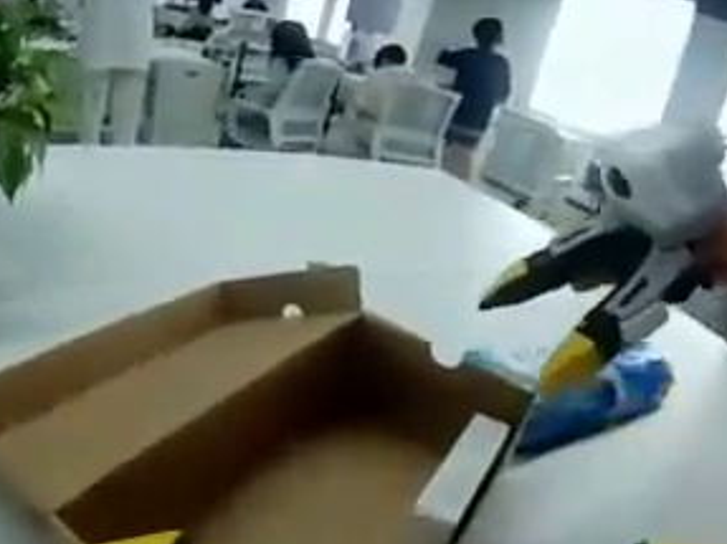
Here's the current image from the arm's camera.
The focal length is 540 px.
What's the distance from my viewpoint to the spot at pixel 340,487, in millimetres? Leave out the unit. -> 365
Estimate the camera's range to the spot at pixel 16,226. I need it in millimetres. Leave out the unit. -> 609
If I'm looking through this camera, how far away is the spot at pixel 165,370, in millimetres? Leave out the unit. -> 380
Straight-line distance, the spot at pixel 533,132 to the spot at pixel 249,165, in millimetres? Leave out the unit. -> 3211
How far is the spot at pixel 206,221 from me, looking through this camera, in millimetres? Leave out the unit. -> 762
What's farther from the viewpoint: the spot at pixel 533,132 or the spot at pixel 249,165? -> spot at pixel 533,132
